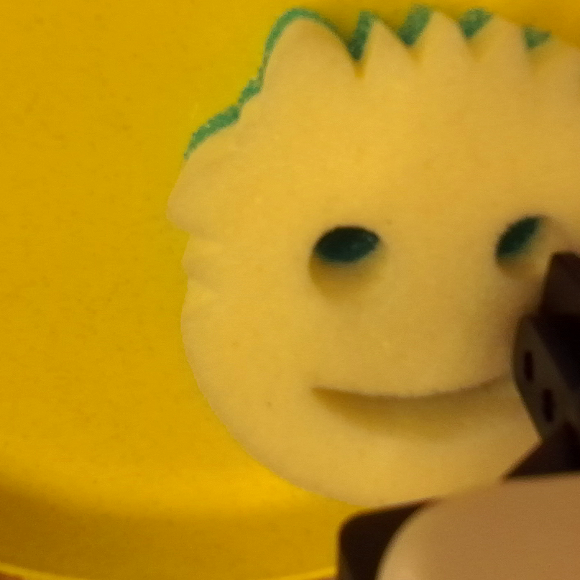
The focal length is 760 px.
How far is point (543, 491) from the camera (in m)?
0.077
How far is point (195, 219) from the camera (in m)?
0.137
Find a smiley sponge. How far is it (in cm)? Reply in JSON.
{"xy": [426, 153], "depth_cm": 13.6}
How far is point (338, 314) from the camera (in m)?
0.148
